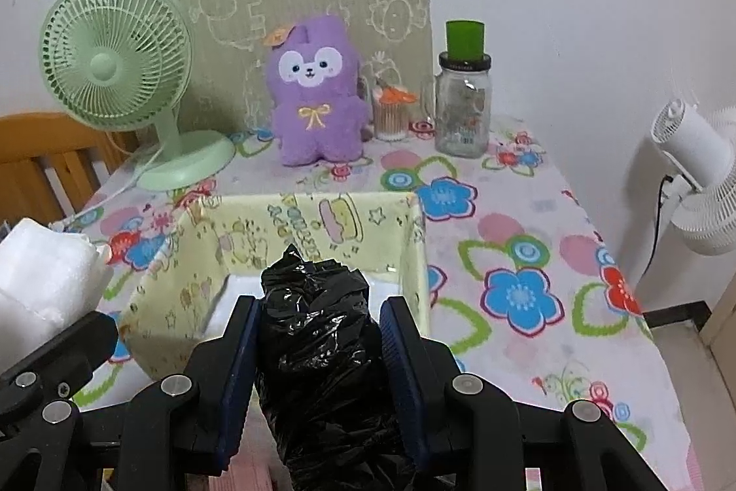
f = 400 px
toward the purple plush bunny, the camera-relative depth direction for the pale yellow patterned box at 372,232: farther
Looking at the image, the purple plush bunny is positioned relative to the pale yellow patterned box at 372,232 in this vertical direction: up.
